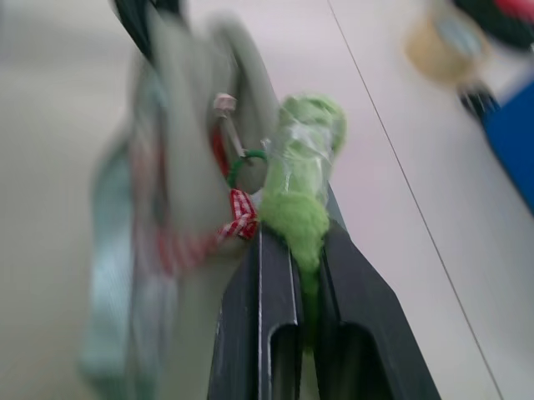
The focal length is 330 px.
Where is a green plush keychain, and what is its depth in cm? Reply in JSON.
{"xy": [309, 141], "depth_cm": 8.5}
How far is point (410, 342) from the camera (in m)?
0.058
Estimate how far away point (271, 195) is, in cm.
8.2
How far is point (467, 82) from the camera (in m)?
0.503
